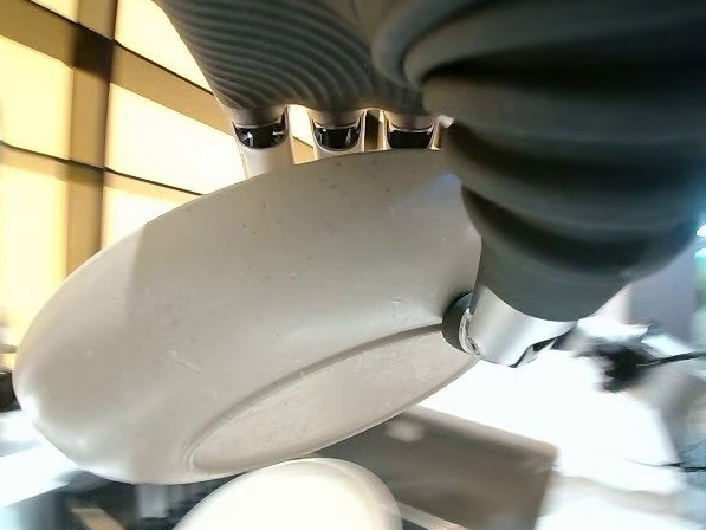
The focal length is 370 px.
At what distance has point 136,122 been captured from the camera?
577 mm

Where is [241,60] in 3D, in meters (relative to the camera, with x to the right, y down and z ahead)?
(-0.023, -0.041, 0.079)

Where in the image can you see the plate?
(259, 328)

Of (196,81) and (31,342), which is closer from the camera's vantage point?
(31,342)

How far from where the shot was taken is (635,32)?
41 mm

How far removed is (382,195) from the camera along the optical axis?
90mm

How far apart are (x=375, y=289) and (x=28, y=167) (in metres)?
0.574

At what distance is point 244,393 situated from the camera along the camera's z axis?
4.20 inches

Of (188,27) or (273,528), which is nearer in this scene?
(188,27)

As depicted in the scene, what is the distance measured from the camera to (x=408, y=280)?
0.338 ft

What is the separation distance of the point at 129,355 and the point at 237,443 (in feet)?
0.282

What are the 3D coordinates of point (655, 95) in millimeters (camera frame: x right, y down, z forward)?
(34, -19, 43)

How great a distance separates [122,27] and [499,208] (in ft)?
2.197

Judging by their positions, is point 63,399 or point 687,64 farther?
point 63,399

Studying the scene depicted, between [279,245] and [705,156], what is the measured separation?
76 millimetres

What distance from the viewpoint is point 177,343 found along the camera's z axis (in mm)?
95

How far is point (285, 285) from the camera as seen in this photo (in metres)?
0.094

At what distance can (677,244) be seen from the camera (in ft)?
0.197
